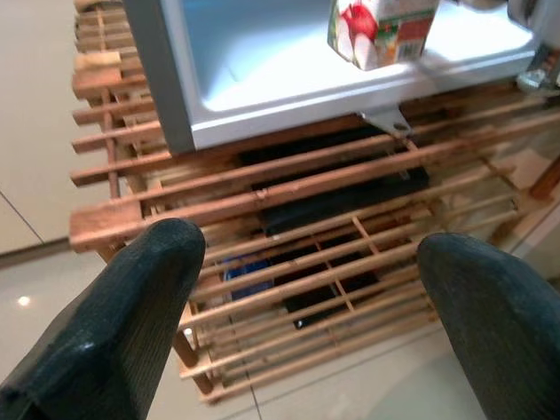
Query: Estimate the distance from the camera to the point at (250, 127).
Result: roughly 31.1 centimetres
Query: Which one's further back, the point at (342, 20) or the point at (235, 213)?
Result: the point at (342, 20)
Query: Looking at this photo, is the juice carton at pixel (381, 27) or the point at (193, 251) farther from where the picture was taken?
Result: the juice carton at pixel (381, 27)
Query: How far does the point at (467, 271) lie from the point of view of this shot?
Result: roughly 8.0 centimetres
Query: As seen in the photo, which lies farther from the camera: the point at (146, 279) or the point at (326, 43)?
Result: the point at (326, 43)
